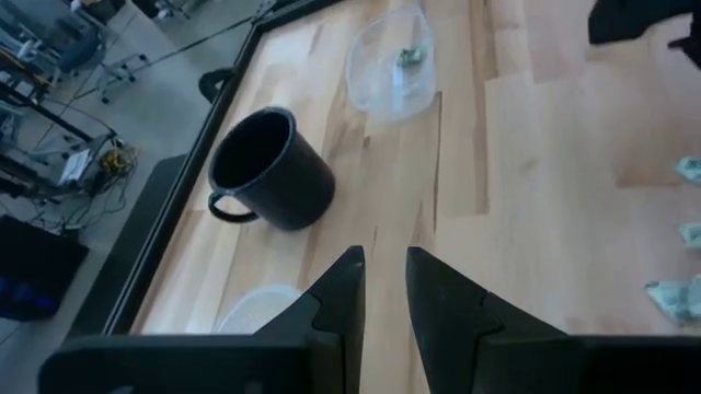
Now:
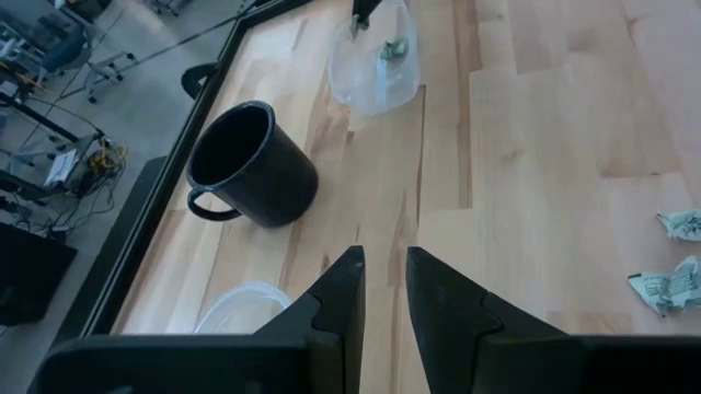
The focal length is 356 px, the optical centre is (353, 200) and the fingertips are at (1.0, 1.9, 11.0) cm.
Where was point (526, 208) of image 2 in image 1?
[543, 215]
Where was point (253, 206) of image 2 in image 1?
[272, 209]
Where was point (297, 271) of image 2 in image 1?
[315, 274]
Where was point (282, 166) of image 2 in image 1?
[300, 171]
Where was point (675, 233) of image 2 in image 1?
[694, 243]
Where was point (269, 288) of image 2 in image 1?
[289, 290]
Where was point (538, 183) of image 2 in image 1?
[555, 190]
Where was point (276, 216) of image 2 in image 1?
[294, 219]
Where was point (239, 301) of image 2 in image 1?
[258, 303]
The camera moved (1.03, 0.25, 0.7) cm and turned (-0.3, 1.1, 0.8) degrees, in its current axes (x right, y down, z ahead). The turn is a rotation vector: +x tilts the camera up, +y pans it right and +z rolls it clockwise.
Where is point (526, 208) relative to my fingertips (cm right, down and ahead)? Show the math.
Same point in image 1: (543, 215)
Lens distortion: small
Corrected for the turn = (543, 215) rotated by (0.3, -1.1, -0.8) degrees = (534, 210)
Parallax in x = 534 − 526 = 8 px, too small to triangulate
Depth by eye ≈ 26.1 cm
Right of the camera = (x − centre x) × depth ÷ focal length = (526 − 353) × 26.1 ÷ 356 = 12.7 cm
Down from the camera = (y − centre y) × depth ÷ focal length = (208 − 200) × 26.1 ÷ 356 = 0.6 cm
From the fingertips = (right, down, depth) − fingertips = (12.7, 0.6, 26.1) − (1.0, 1.9, 11.0) = (11.7, -1.3, 15.1) cm
Between the fingers? no
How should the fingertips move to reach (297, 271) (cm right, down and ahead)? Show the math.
Same point in image 1: (315, 274)
Lens distortion: small
Corrected for the turn = (315, 274) rotated by (0.3, -1.1, -0.8) degrees = (309, 273)
Parallax in x = 309 − 297 = 12 px
Pixels from centre = 309 − 353 = -44 px
Depth = (focal length × move right − pixels from centre × move ahead) ÷ parallax = (356 × 1.03 − (-44) × 0.7) ÷ 12 = (366.68 − (-30.8)) ÷ 12 = 397.48 ÷ 12 = 33.1 cm
Right of the camera = (x − centre x) × depth ÷ focal length = (297 − 353) × 33.1 ÷ 356 = -5.2 cm
Down from the camera = (y − centre y) × depth ÷ focal length = (271 − 200) × 33.1 ÷ 356 = 6.6 cm
From the fingertips = (right, down, depth) − fingertips = (-5.2, 6.6, 33.1) − (1.0, 1.9, 11.0) = (-6.2, 4.7, 22.1) cm
Between the fingers? no
